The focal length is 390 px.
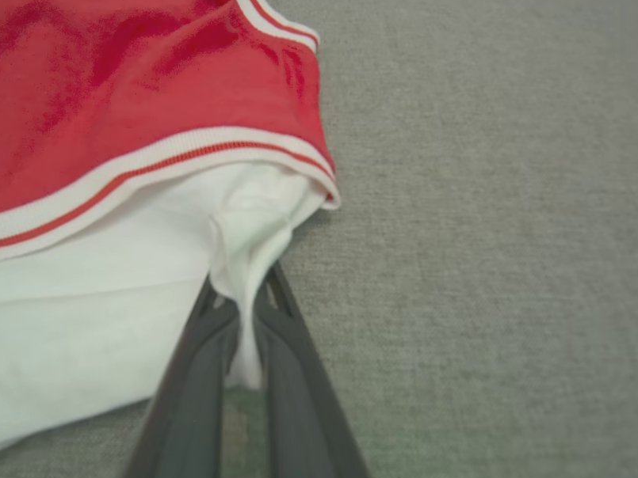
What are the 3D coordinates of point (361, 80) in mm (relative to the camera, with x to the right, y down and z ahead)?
(17, -68, 171)

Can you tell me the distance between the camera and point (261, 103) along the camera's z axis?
12.9 cm

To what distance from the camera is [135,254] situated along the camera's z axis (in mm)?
103

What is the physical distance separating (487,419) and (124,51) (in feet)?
0.570

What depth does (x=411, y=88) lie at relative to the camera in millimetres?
172

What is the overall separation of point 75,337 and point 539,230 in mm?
142

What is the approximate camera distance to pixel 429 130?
157mm

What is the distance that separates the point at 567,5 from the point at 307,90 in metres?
0.189

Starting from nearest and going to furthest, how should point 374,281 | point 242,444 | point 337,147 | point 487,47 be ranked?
point 242,444, point 374,281, point 337,147, point 487,47

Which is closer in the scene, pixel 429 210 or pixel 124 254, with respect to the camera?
pixel 124 254

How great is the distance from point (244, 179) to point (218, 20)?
0.094 m

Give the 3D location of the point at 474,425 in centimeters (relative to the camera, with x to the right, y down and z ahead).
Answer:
(3.7, 4.5, 10.0)

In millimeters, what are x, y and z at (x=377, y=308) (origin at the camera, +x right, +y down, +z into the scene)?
(16, 19, 113)

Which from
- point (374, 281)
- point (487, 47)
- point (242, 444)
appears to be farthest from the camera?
point (487, 47)

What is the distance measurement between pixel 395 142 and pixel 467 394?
89 mm

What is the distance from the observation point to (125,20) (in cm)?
14.6

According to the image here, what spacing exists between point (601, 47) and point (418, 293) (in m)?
0.188

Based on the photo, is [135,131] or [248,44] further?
[248,44]

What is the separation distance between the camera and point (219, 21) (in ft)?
0.519

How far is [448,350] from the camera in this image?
10.9cm

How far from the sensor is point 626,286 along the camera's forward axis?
0.130m

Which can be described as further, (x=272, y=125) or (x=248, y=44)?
(x=248, y=44)

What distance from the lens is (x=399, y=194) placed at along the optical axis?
0.137m
